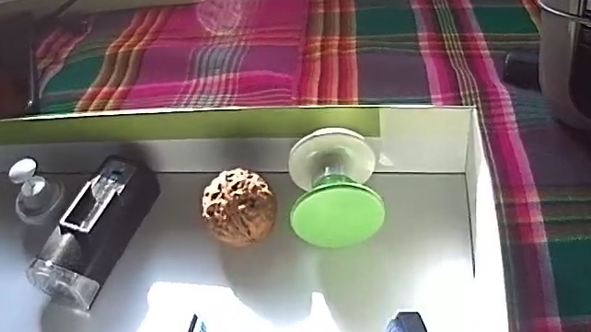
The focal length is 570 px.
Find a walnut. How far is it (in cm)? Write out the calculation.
Position in the image: (241, 205)
Opposite edges: (212, 181), (267, 235)
Size in pixels = sqrt((267 - 212)^2 + (235 - 181)^2) = 77 px
True size ≈ 2.9 cm
Distance from the camera = focal length * true size / size in pixels = 570 * 2.9 / 77 = 21.5 cm
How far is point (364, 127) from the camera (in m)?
0.21
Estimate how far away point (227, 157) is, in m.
0.24
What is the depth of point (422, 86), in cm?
27.4
